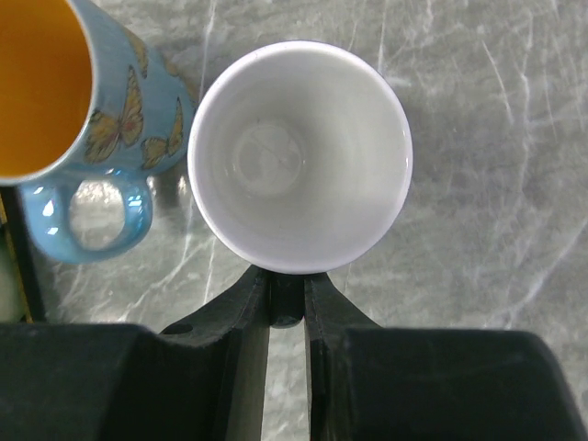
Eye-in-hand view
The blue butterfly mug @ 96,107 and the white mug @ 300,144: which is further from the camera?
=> The white mug.
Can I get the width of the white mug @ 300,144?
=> About 6.4 cm.
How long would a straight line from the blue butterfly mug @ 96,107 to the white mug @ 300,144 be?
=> About 8.3 cm.
